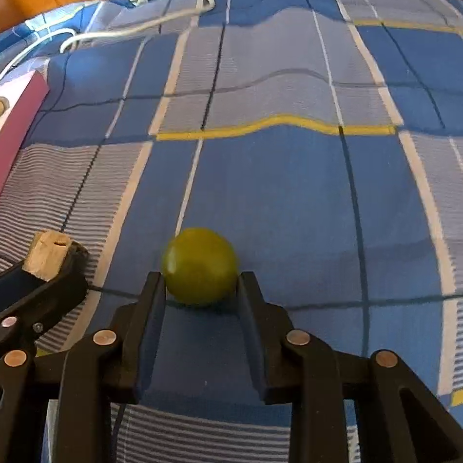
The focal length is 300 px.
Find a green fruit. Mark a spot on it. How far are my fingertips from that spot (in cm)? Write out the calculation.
Where the fingertips would meet: pixel (202, 282), depth ≈ 12.9 cm
Green fruit: pixel (200, 264), depth ≈ 11.5 cm
Ahead = object depth - fingertip depth = 11.5 - 12.9 = -1.4 cm
Right of the fingertips ≈ -0.1 cm
Down from the fingertips ≈ -1.1 cm
Straight-line distance = √(ahead² + right² + down²) = √((-1.4)² + (-0.1)² + (-1.1)²) = 1.8 cm
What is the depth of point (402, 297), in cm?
10.2
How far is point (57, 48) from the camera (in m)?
0.372
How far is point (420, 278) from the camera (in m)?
0.104
